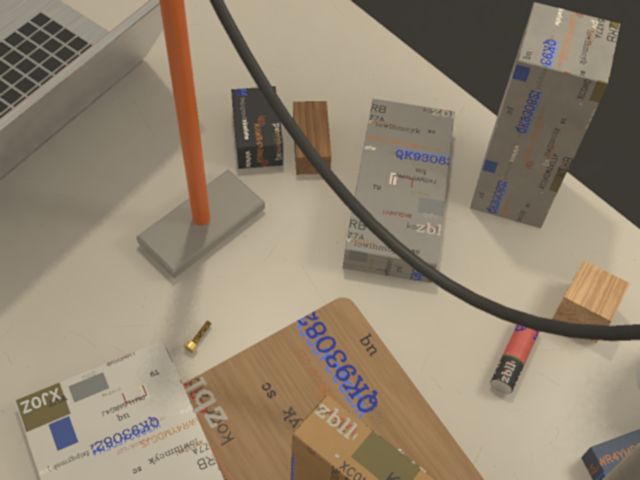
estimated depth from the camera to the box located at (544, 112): 0.74 m
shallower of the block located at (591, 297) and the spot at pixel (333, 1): The block located at (591, 297)
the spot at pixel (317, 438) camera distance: 0.58 m
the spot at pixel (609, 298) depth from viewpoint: 0.78 m
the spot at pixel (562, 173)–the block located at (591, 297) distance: 0.11 m
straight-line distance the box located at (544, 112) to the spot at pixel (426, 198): 0.15 m
